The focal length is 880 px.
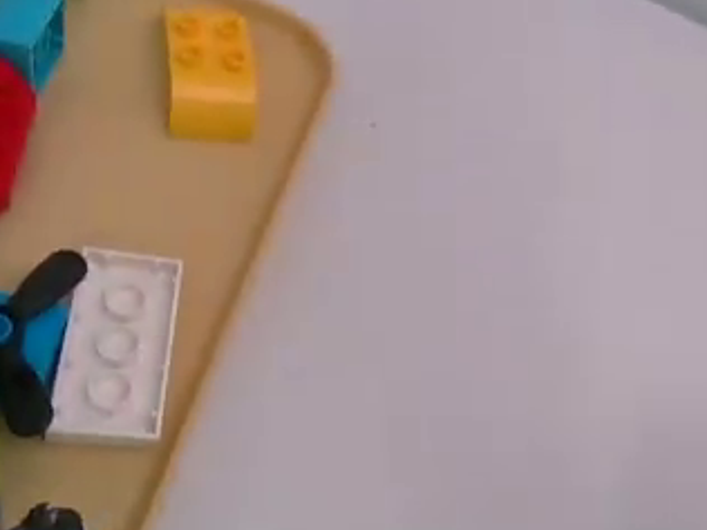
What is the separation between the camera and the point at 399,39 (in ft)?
1.38

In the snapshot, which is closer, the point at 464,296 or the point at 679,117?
the point at 464,296

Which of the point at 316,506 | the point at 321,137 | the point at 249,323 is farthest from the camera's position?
the point at 321,137

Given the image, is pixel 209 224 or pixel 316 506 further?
pixel 209 224

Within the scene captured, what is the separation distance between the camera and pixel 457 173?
0.39 m

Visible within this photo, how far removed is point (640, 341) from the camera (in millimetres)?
366

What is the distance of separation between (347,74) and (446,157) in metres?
0.06

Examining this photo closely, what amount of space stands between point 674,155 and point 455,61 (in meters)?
0.12

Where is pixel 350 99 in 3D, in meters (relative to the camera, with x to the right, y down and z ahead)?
(-0.001, -0.074, 0.394)

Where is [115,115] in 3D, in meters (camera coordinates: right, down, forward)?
(-0.089, -0.058, 0.354)

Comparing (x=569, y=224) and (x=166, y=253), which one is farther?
(x=569, y=224)

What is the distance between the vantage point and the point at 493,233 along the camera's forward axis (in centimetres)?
37.5

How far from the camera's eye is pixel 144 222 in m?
0.33

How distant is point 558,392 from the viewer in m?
0.34

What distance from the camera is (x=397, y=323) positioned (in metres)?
0.34

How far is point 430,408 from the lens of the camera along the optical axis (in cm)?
32.6

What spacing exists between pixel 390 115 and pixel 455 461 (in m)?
0.16

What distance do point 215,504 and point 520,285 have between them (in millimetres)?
151

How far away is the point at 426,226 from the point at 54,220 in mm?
140

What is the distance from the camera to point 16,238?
31.8cm

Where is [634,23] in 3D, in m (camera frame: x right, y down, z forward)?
(0.161, -0.139, 0.481)

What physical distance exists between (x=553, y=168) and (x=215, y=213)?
0.523ft

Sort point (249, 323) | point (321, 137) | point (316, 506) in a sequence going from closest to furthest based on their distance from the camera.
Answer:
point (316, 506) → point (249, 323) → point (321, 137)
